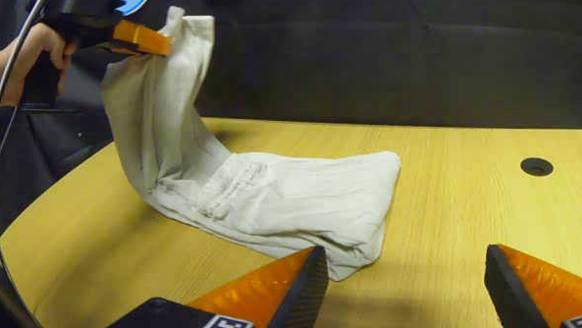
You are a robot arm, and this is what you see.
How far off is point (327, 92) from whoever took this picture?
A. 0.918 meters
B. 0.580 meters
B.
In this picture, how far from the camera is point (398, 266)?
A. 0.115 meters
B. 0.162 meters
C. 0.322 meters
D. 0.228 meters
C.
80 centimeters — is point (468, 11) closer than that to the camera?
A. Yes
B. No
A.
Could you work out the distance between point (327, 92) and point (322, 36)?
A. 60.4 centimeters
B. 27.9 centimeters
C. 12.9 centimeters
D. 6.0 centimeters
C.
